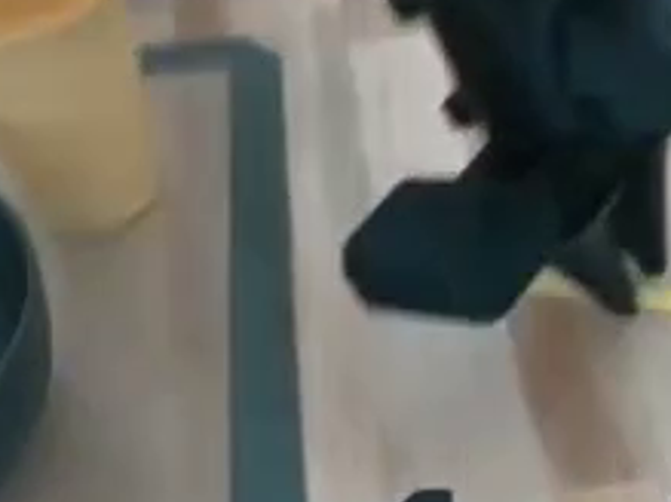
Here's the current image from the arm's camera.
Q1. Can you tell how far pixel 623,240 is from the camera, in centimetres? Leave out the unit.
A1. 37.3

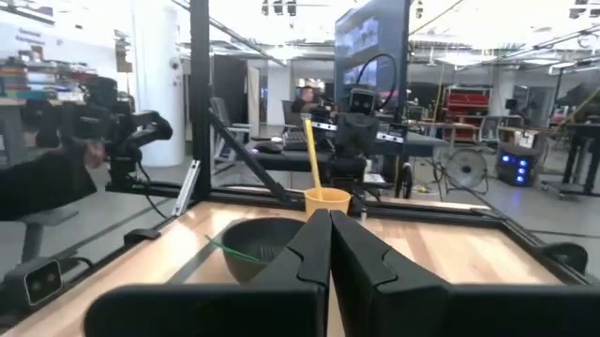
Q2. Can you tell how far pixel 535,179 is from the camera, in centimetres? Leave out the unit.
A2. 432.9

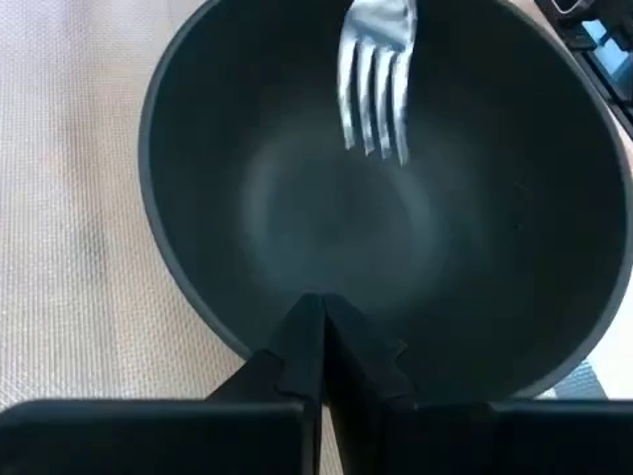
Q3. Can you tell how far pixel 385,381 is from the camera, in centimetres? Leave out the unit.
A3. 6.4

